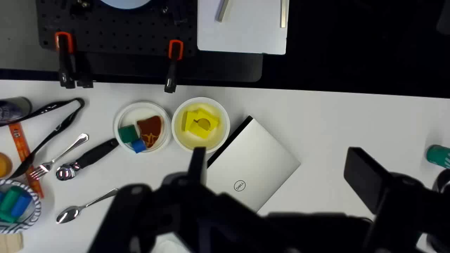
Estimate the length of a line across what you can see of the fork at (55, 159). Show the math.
Physical span ~ 18.9 cm
Opposite edges: (32, 177), (87, 135)
Span in the image = sqrt((87 - 32)**2 + (177 - 135)**2) = 69 px
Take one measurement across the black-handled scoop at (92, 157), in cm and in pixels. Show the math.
Physical span ~ 18.3 cm
Opposite edges: (56, 177), (118, 144)
Span in the image = sqrt((118 - 56)**2 + (177 - 144)**2) = 70 px
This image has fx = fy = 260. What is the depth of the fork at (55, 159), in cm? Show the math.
Depth = focal length * physical span / span in the image = 260 * 18.9 / 69 = 71.2 cm
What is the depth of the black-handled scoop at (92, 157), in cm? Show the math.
Depth = focal length * physical span / span in the image = 260 * 18.3 / 70 = 68.0 cm
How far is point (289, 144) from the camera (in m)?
0.802
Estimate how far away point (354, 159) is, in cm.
14.8
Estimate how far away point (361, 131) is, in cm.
83.4
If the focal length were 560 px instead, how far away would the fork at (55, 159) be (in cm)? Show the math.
Depth = focal length * physical span / span in the image = 560 * 18.9 / 69 = 153.4 cm
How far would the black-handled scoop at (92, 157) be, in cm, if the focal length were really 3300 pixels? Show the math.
Depth = focal length * physical span / span in the image = 3300 * 18.3 / 70 = 862.7 cm
